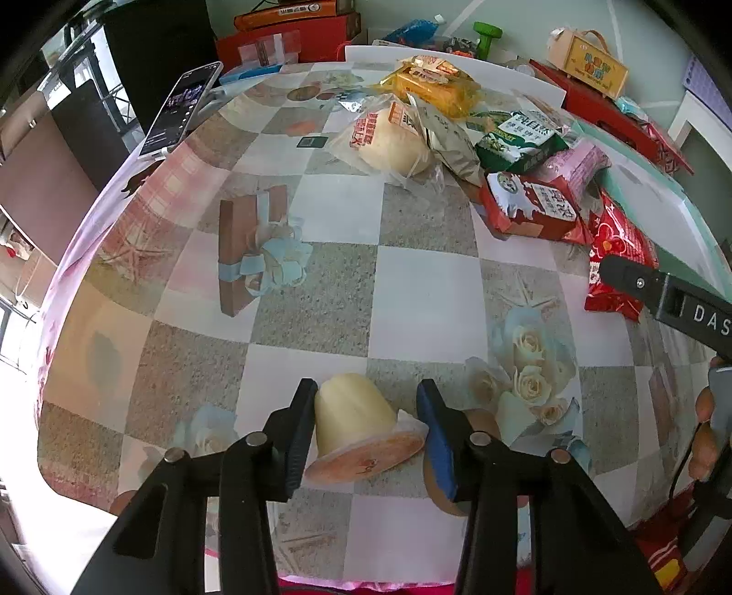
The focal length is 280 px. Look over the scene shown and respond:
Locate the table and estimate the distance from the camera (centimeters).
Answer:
(426, 293), 15.1 centimeters

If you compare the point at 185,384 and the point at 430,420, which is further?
the point at 185,384

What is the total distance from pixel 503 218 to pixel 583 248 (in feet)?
0.28

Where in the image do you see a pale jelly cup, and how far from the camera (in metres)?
(355, 424), 0.094 metres

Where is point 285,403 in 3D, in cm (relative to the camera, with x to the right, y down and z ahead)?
(-3.8, 4.3, 12.7)

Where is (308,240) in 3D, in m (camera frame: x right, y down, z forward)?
(-0.035, -0.046, 0.166)

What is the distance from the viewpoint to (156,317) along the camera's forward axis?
0.13 meters

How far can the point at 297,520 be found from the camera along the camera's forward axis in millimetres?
102

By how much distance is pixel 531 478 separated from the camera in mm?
60

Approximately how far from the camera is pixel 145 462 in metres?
0.10

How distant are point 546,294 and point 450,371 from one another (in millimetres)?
84

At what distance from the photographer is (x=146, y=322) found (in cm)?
12.5

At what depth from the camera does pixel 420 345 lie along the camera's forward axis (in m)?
0.14

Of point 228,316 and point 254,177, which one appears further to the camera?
point 254,177

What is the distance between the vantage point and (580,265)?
161 mm

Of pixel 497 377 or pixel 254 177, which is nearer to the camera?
pixel 497 377

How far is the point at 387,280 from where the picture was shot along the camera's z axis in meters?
0.15

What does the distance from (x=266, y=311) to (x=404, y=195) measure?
120mm

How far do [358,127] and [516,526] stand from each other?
0.19 metres
